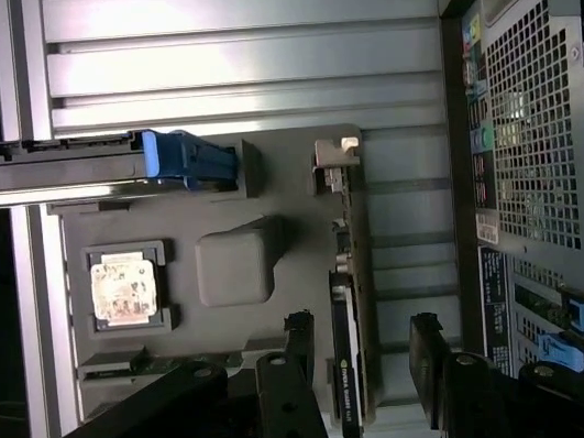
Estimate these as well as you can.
Check whether the width of the processor is under 2 cm.
Answer:
No
Quick one: depth of the gpu? Use cm.
Answer:
Measured from the camera, the gpu is 23.9 cm away.
What is the depth value of the silver bracket? Use cm.
Answer:
The distance from the camera to the silver bracket is 19.3 cm.
